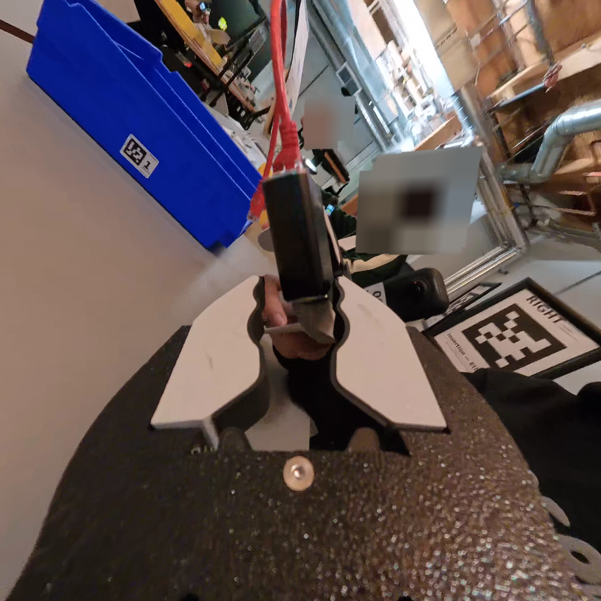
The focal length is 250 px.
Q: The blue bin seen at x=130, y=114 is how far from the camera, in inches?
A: I'd estimate 11.5 inches.
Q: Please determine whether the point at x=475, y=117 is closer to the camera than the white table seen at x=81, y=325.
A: No.
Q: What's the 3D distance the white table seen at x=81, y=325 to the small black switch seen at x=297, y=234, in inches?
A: roughly 6.9 inches
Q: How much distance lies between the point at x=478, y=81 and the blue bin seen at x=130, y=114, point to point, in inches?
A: Best guess: 178.0 inches.
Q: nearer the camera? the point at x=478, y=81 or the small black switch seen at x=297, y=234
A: I'd say the small black switch seen at x=297, y=234.
